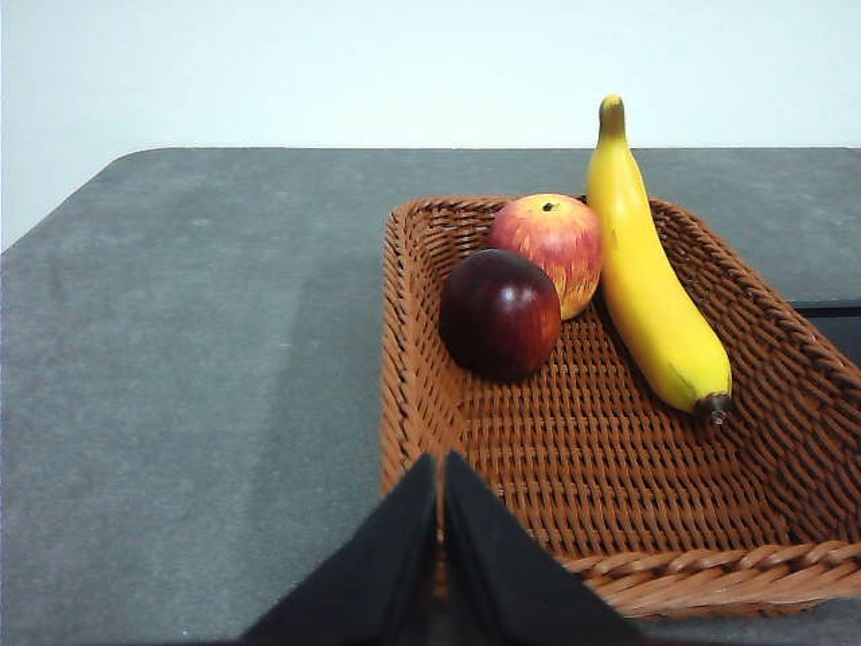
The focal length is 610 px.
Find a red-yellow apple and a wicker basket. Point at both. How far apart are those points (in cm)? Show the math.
Red-yellow apple: at (548, 245), depth ≈ 33.5 cm
Wicker basket: at (593, 470), depth ≈ 27.5 cm
Gap across the image ≈ 10.9 cm
Depth gap = 33.5 - 27.5 = 6.0 cm
Straight-line distance = √(gap across the image² + depth gap²) = √(10.9² + 6.0²) = 12.4 cm
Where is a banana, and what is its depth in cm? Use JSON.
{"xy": [650, 288], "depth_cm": 33.0}
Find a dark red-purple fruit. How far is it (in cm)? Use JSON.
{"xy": [499, 311], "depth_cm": 29.4}
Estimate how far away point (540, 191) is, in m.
0.59
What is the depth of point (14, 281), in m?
0.42
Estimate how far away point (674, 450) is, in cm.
28.7
